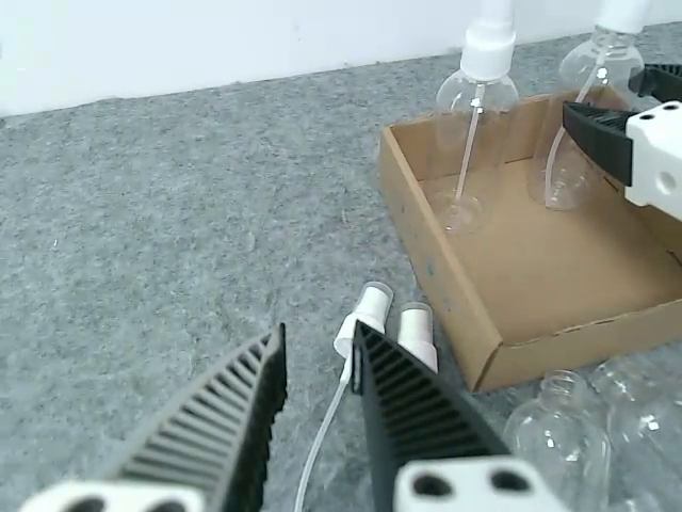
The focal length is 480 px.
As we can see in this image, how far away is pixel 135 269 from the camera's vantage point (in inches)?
10.43

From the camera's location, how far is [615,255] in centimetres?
28.9

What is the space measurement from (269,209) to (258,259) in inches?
1.45

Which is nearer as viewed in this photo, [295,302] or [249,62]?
[295,302]

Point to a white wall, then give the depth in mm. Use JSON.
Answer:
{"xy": [214, 44], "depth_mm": 420}

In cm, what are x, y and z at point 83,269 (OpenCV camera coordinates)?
(-14.1, 0.5, 26.6)

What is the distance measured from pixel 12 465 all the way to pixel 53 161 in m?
0.199

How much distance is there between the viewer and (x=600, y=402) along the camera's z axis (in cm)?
21.5

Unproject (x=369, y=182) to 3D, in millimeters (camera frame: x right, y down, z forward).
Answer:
(18, -47, 295)

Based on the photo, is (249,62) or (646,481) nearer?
(646,481)

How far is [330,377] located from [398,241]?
3.45 inches

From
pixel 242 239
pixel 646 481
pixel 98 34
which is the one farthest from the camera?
pixel 98 34

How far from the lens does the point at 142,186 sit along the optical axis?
304mm

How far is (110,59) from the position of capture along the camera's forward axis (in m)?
0.411

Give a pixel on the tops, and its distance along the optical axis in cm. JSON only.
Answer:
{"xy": [416, 325], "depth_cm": 22.9}

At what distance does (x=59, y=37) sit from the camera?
390 mm

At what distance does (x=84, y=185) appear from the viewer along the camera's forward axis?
1.008 ft

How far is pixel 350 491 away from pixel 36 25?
16.29 inches

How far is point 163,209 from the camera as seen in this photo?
0.952 ft
